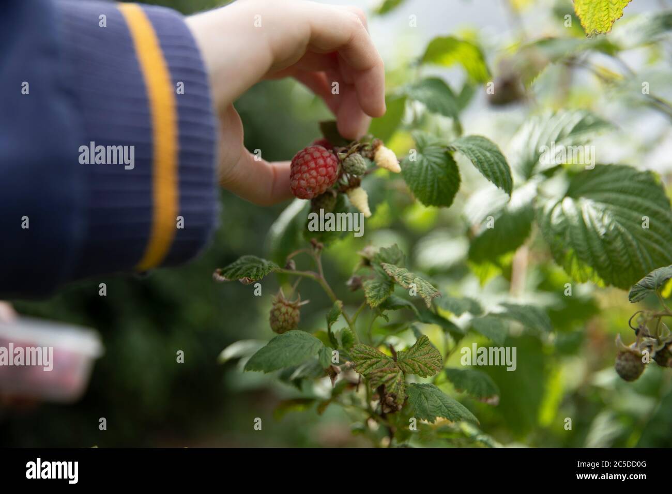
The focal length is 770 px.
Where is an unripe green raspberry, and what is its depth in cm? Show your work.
Position in the image: (284, 314)
Edges: (281, 291), (281, 334)
Span in pixels = 334 - 291 = 43 px
True span ≈ 1.7 cm
Depth = focal length * true span / span in pixels = 770 * 1.7 / 43 = 30.4 cm
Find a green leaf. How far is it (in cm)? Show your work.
Position in the image: (551, 134)
Edges: (513, 158), (598, 117)
Span in pixels = sqrt((598 - 513)^2 + (158 - 117)^2) = 94 px
True span ≈ 4.6 cm
Depth = focal length * true span / span in pixels = 770 * 4.6 / 94 = 37.7 cm
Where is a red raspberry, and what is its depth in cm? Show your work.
Position in the image: (312, 172)
Edges: (295, 196), (328, 151)
Span in pixels = sqrt((328 - 295)^2 + (196 - 151)^2) = 56 px
True span ≈ 2.1 cm
Depth = focal length * true span / span in pixels = 770 * 2.1 / 56 = 28.9 cm
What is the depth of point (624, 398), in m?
0.471
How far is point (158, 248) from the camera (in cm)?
24.3
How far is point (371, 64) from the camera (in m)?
0.299
